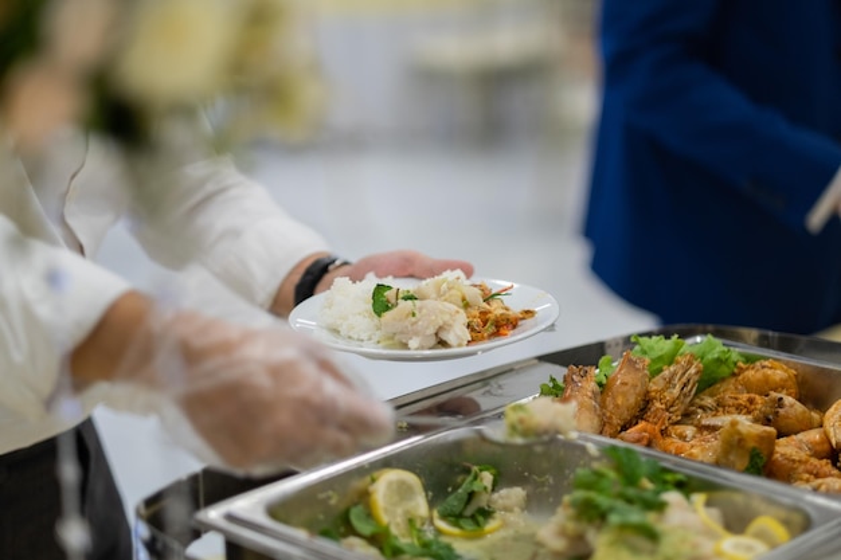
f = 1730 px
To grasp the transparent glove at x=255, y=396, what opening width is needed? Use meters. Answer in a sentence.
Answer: The physical width of the transparent glove at x=255, y=396 comes out to 0.10 m.
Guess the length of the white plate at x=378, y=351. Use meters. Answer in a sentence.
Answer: At its longest, the white plate at x=378, y=351 measures roughly 0.23 m.
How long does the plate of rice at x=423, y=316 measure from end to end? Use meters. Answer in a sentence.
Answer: In real life, the plate of rice at x=423, y=316 is about 0.23 m long.
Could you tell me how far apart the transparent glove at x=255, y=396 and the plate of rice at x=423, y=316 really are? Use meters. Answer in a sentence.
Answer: The transparent glove at x=255, y=396 and the plate of rice at x=423, y=316 sit about 0.35 m from each other.
